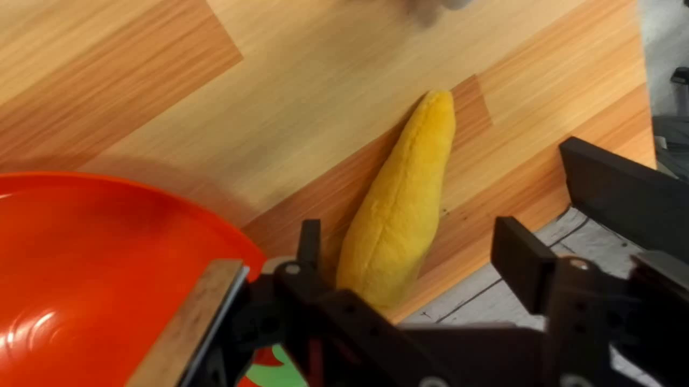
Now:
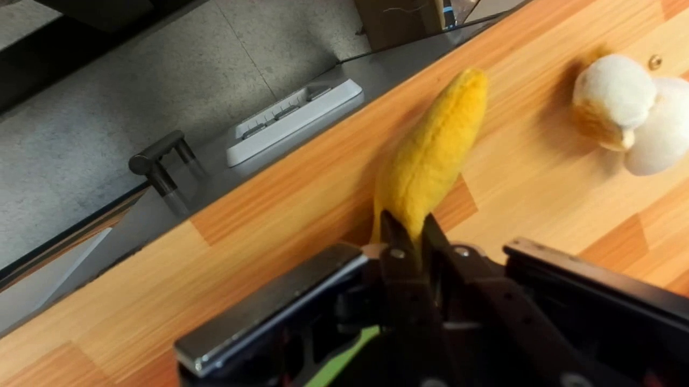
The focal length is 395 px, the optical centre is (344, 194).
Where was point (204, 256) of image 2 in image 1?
out of view
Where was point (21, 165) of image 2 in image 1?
out of view
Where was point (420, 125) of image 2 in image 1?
moved
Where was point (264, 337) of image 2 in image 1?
on the gripper
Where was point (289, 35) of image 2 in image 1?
out of view
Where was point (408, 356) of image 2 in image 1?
on the gripper
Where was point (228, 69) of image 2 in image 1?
out of view
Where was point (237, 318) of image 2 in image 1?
on the gripper
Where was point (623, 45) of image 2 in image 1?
out of view
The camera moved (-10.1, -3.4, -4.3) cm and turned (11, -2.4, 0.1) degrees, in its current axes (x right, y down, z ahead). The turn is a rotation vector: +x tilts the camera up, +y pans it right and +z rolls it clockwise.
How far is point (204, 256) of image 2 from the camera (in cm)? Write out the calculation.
Same point in image 1: out of view, so can't triangulate
Depth by eye ≈ 17.8 cm
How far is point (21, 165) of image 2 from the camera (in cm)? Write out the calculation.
Same point in image 1: out of view, so can't triangulate
Depth by eye ≈ 65.4 cm
